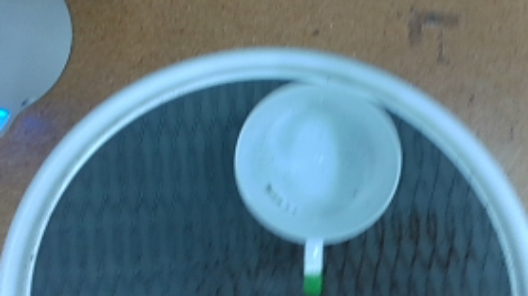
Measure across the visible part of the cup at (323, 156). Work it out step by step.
Real size ≈ 7.3 cm
Endpoints: (255, 217), (378, 107)
Size in pixels = √((378 - 255)² + (217 - 107)²) = 165 px
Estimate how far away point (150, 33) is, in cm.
51.7
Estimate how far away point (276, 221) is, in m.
0.272
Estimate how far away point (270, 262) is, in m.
0.332
